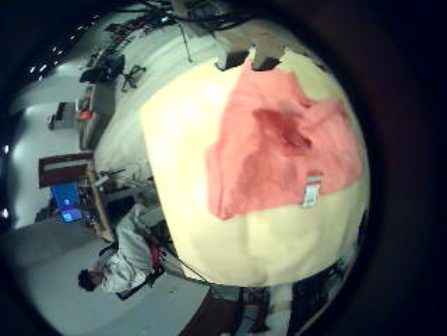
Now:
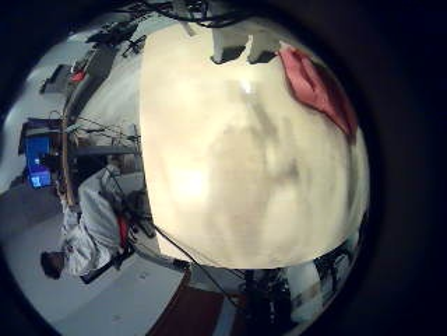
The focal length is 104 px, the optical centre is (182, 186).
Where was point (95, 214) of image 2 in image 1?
[132, 246]
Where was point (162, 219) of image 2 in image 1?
[184, 259]
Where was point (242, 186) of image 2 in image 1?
[221, 249]
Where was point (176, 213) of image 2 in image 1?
[191, 257]
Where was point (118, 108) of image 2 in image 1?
[132, 146]
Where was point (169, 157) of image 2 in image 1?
[184, 233]
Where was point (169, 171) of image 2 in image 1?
[185, 239]
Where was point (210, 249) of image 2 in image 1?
[212, 274]
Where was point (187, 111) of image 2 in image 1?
[189, 212]
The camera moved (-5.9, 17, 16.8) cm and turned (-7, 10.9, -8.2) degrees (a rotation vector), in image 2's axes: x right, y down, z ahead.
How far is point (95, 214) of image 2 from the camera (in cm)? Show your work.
In image 1: (132, 246)
Lens distortion: too large to triangulate
Estimated depth: about 57.2 cm
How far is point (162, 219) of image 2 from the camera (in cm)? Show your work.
In image 1: (184, 259)
Lens distortion: too large to triangulate
Estimated depth: about 23.2 cm
